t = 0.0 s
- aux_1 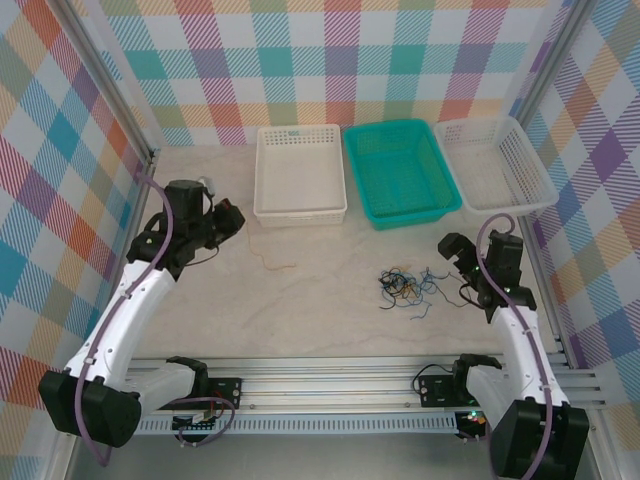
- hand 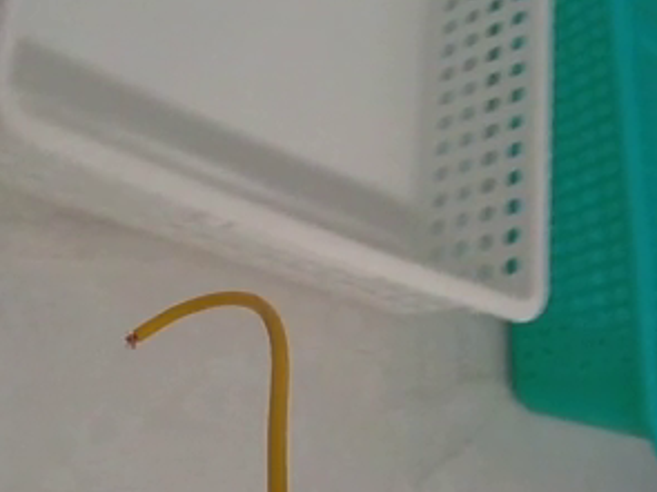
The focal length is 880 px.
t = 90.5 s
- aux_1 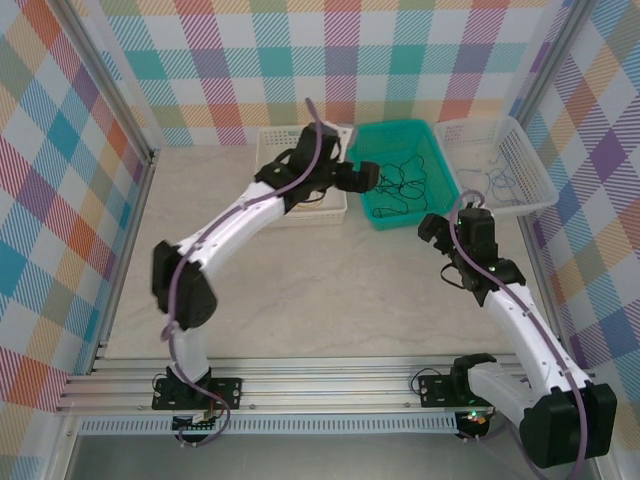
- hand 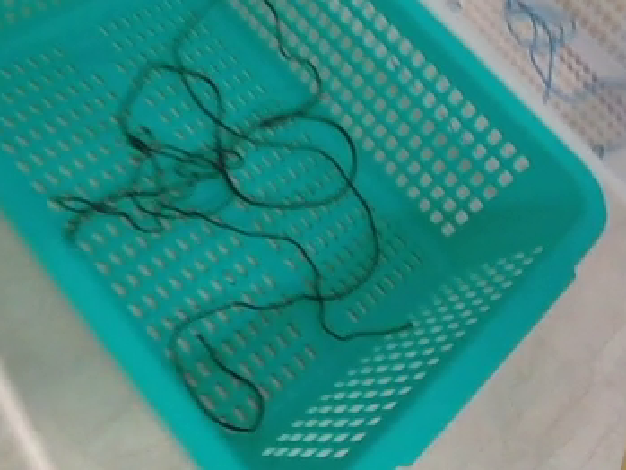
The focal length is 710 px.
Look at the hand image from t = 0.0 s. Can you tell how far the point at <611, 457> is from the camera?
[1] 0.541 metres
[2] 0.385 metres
[1]

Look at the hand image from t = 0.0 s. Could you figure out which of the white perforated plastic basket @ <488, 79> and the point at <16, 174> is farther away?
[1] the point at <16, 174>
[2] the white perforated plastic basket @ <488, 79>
[2]

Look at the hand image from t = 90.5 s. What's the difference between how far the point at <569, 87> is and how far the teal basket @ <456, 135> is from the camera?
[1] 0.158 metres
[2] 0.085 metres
[1]

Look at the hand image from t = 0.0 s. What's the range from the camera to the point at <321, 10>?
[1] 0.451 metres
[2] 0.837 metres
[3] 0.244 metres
[1]

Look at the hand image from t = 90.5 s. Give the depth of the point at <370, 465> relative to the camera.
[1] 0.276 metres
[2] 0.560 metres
[1]

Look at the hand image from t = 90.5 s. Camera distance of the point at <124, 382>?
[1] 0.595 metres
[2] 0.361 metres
[2]

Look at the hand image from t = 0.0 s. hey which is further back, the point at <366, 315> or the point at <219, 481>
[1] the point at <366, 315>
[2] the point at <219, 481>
[1]

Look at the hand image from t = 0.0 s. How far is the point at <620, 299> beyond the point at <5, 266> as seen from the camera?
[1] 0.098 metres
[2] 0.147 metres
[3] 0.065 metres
[1]

